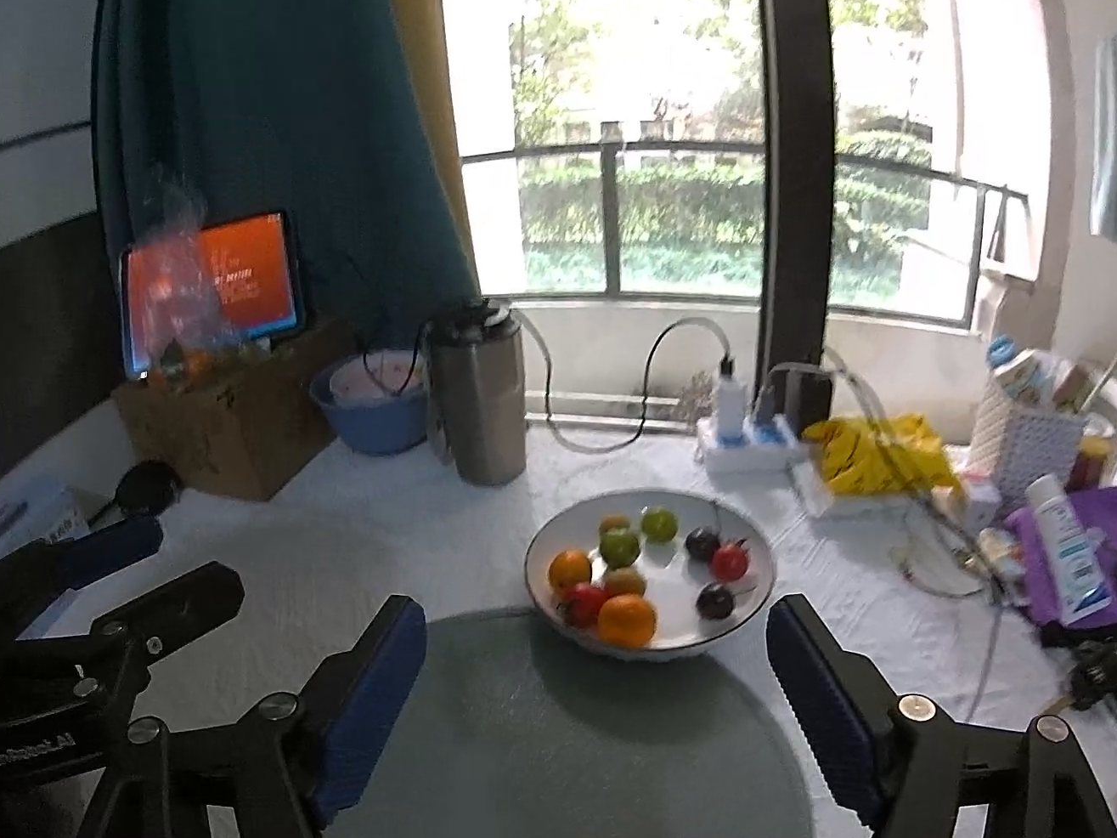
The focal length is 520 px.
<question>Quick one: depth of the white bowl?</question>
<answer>about 392 mm</answer>
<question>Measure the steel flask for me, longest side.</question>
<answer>about 176 mm</answer>
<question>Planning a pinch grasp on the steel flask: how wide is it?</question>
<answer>about 89 mm</answer>
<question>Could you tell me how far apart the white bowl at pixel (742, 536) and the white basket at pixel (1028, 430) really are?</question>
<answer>about 292 mm</answer>
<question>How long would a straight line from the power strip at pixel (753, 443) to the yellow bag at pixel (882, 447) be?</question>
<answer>about 138 mm</answer>
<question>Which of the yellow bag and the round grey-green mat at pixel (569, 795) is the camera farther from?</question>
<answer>the yellow bag</answer>
